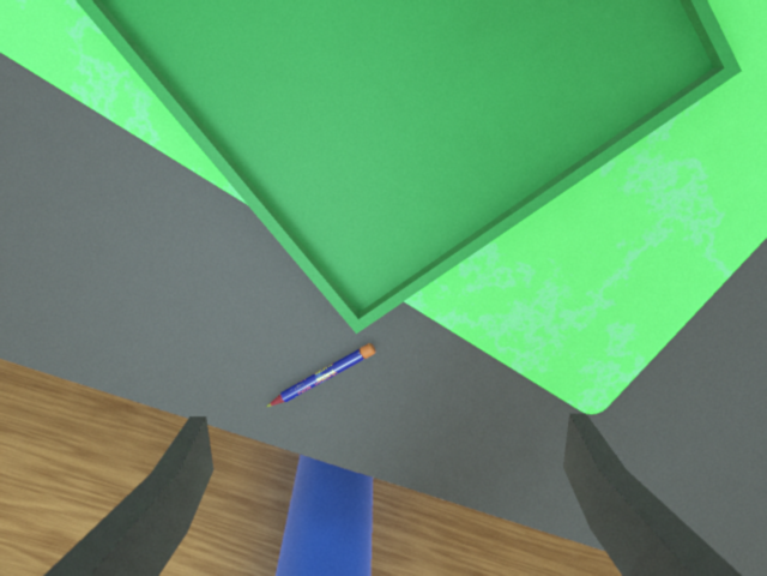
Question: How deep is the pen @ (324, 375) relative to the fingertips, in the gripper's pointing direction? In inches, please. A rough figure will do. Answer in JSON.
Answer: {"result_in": 10}

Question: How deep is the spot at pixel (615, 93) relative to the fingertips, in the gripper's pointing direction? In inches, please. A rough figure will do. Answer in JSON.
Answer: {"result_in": 10}

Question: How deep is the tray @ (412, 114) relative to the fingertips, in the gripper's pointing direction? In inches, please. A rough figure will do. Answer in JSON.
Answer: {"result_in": 10}

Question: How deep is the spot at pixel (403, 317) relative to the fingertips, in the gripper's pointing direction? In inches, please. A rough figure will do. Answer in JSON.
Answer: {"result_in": 10}

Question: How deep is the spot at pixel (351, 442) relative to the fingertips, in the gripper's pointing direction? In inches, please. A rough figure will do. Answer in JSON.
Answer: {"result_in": 10}

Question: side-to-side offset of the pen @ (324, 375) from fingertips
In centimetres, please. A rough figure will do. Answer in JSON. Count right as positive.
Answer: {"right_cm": -5}

